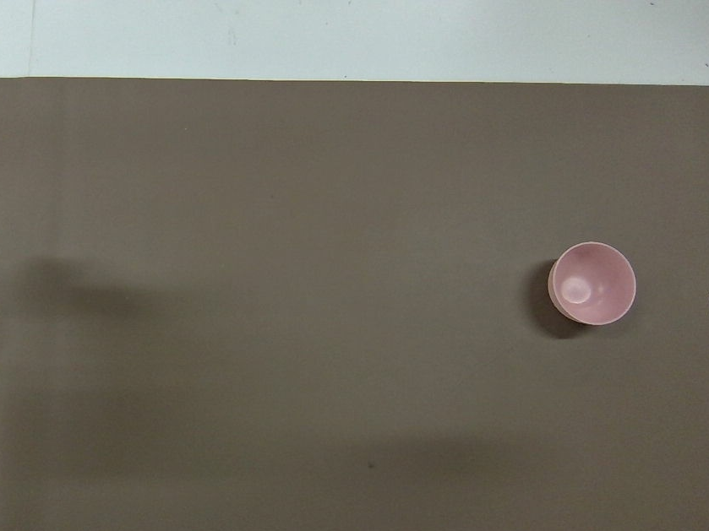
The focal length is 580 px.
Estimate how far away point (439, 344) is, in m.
0.88
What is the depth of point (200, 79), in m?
0.93
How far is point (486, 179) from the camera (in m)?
0.92
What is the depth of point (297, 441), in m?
0.85
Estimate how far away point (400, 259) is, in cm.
89.4
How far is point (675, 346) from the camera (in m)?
0.88
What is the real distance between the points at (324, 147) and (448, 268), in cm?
27.2
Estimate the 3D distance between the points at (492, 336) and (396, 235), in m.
0.21
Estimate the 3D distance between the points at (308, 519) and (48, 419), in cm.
40.8
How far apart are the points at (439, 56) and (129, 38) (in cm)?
50.5
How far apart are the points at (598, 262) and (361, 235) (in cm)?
35.7
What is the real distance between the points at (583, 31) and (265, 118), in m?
0.55
